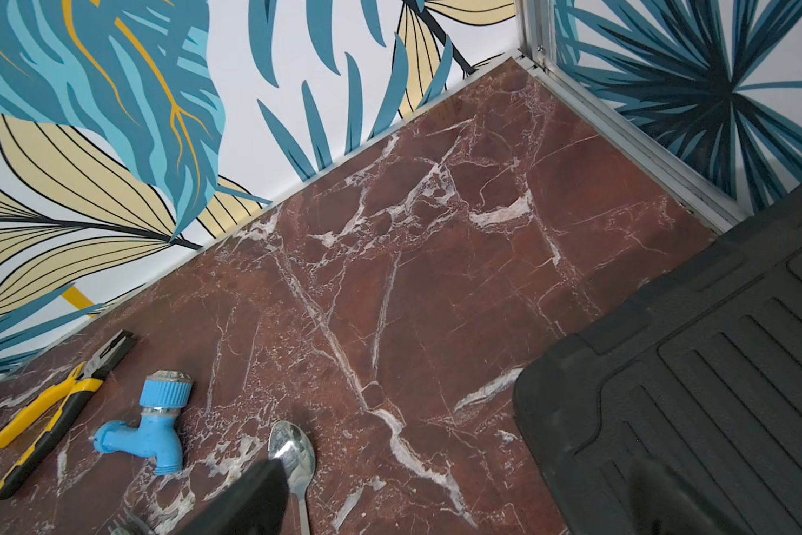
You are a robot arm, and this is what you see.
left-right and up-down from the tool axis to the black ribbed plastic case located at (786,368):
right by 16.4 cm / down by 3.5 cm
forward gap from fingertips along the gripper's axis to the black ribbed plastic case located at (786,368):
8.0 cm
